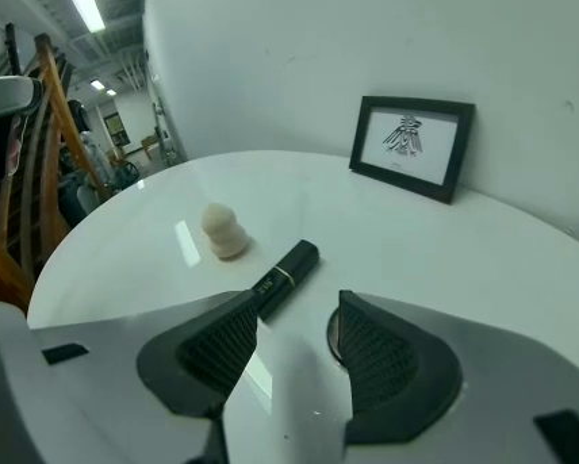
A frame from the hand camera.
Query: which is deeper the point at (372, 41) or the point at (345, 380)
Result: the point at (372, 41)
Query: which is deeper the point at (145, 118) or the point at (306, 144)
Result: the point at (145, 118)
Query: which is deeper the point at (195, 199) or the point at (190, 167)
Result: the point at (190, 167)
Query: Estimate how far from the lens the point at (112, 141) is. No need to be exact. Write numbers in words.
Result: three hundred sixty-three centimetres
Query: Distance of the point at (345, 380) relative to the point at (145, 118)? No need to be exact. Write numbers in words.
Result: five hundred fifty-seven centimetres
